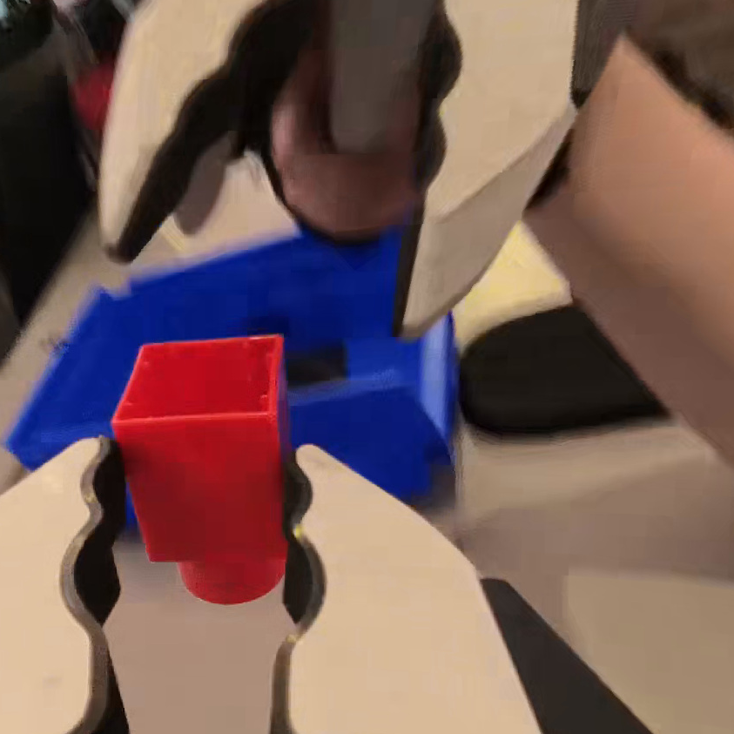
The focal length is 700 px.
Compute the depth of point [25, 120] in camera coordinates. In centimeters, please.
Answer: Point [25, 120] sits about 107.2 centimeters away.
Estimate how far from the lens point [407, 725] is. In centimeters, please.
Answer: 7.1 centimeters or so.
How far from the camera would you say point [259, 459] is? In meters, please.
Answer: The depth is 0.131 meters.
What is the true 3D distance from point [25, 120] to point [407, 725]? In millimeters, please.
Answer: approx 1207 millimeters
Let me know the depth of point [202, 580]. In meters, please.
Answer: Roughly 0.144 meters from the viewpoint.
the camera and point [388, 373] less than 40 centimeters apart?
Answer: No
